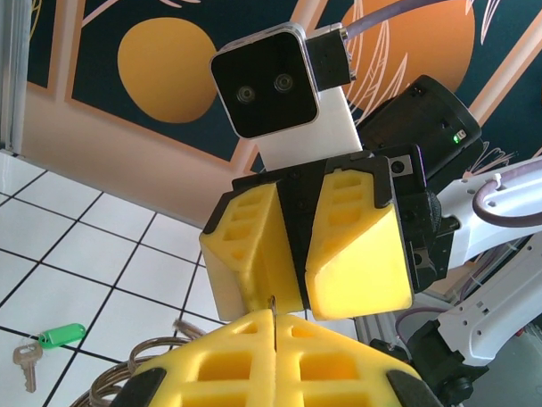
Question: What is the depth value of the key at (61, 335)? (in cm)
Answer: 39.8cm

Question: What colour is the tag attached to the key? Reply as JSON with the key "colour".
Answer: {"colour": "green"}

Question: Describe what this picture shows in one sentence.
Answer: A robot arm with yellow gripper fingers and a camera faces another pair of yellow fingers above a white tiled surface holding a tagged key, with a colourful patterned wall behind.

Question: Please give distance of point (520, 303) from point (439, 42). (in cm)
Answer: 41.1cm

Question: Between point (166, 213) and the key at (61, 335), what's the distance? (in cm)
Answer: 33.4cm

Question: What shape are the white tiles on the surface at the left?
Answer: The white tiles are square.

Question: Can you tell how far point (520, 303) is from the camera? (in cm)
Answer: 39.9cm

